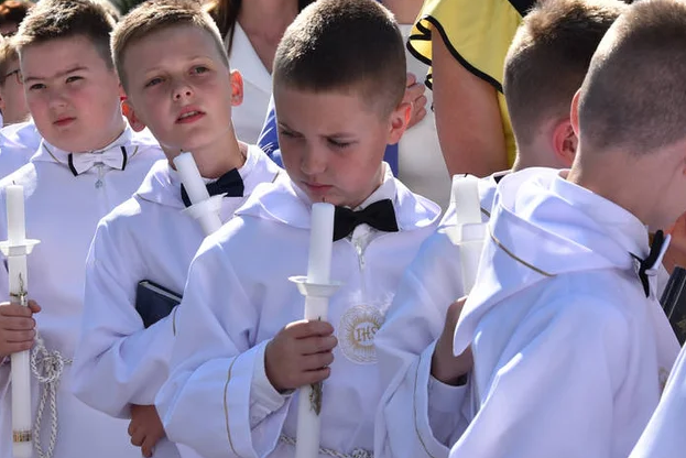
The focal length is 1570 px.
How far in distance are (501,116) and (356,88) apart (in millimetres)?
437

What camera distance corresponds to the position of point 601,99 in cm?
247

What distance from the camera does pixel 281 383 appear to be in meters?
3.21

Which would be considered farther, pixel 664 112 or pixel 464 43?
pixel 464 43

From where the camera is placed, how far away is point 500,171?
3583 millimetres

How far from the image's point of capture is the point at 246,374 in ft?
10.7

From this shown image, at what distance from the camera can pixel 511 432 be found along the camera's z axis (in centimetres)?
239

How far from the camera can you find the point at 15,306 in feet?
14.7

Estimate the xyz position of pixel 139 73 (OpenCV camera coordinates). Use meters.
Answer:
(-0.54, -0.41, 4.20)

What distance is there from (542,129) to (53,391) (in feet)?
7.63

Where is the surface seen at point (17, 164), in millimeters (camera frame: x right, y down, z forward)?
(-1177, -232, 5709)

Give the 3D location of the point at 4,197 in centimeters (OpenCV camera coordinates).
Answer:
(-101, -9, 471)

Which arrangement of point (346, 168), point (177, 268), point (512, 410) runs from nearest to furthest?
point (512, 410)
point (346, 168)
point (177, 268)

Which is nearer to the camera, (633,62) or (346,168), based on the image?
(633,62)

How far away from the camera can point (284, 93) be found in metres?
3.38

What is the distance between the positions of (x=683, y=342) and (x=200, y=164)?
1.74 m

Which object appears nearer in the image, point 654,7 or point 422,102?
point 654,7

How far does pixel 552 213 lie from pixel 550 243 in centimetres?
5

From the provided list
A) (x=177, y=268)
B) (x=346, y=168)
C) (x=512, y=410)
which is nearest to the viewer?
(x=512, y=410)

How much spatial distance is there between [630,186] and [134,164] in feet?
8.82

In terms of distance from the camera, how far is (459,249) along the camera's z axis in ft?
10.1

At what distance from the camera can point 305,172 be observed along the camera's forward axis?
3399 mm

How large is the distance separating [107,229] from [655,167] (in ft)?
6.54
